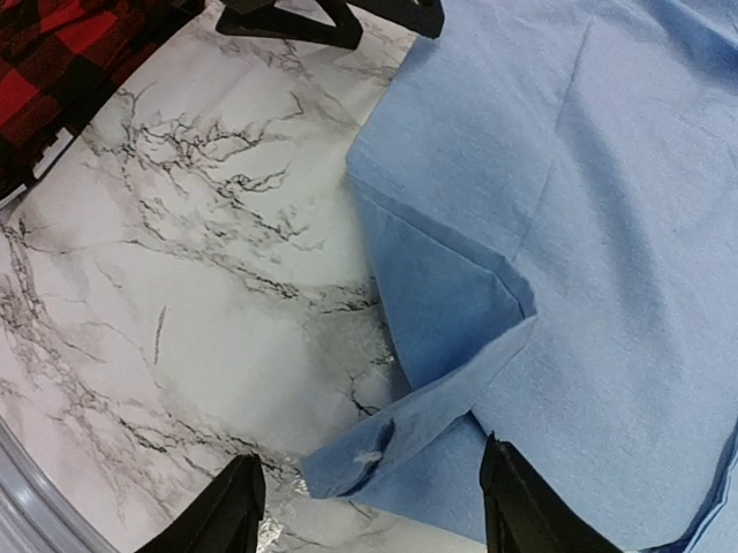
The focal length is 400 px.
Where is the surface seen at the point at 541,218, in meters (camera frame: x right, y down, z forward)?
(0.089, -0.027, 0.180)

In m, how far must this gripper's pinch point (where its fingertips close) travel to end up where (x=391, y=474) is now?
0.069

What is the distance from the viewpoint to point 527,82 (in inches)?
7.72

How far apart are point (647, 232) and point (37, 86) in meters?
0.380

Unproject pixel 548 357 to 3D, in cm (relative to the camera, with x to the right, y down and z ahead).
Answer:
(8.7, 3.9, 16.7)

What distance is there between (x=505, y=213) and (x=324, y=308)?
9.6 cm

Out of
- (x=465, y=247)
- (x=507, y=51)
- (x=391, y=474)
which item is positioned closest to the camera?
(x=391, y=474)

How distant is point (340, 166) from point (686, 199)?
207 mm

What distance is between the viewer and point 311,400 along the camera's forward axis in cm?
16.7

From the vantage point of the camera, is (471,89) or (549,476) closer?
(549,476)

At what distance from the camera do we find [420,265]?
6.85 inches

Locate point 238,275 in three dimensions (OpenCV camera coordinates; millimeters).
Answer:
(-56, 1, 178)

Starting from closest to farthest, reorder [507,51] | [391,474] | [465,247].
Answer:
[391,474] → [465,247] → [507,51]

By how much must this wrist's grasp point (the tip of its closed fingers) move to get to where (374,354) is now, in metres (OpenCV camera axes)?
(0.005, -0.017, 0.076)

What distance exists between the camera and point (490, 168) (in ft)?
0.608

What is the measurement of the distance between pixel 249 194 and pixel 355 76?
0.087 metres

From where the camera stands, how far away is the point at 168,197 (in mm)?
188

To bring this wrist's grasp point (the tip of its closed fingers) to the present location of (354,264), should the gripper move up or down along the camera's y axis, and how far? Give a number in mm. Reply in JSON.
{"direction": "up", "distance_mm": 56}

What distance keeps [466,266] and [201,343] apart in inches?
4.98

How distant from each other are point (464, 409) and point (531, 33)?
22.4cm

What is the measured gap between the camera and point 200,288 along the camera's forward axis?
7.00 inches

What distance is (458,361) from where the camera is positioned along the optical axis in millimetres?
159

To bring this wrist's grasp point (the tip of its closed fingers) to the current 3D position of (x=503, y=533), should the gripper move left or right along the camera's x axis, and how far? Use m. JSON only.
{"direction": "right", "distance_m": 0.035}

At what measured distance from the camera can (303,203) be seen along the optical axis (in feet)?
0.605

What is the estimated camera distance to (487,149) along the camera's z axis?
0.188m

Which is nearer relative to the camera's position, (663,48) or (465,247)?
(465,247)

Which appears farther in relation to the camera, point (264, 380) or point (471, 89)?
point (471, 89)
